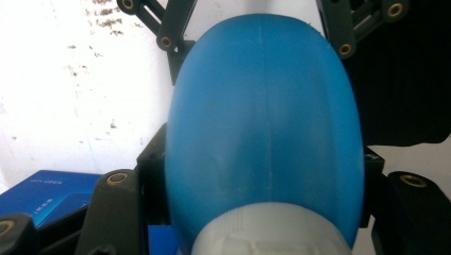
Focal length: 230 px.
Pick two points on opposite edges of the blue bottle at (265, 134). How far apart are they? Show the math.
Actual span ≈ 6.0 cm
Edge pixels: (166, 134), (361, 134)
Span in the image = 361 - 166 = 195 px
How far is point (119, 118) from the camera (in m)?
0.293
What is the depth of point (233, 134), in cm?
6.4
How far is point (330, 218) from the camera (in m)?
0.063
